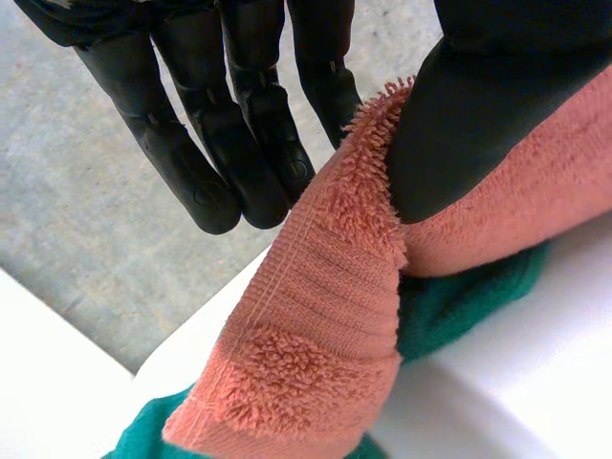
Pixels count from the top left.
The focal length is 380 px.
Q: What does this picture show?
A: A black robotic hand is beside a salmon-coloured towel, with green fabric beneath it on a white surface.
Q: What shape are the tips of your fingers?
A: Rounded
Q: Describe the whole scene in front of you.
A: My black, jointed robotic hand reaches in from the top of the view, with the thumb against a fluffy salmon-coloured towel. Dark green fabric lies under the towel on a smooth white surface. Beyond the edge of that surface is a speckled grey floor.
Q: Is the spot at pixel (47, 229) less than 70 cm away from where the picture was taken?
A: Yes
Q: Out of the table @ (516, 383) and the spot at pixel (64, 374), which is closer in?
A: table @ (516, 383)
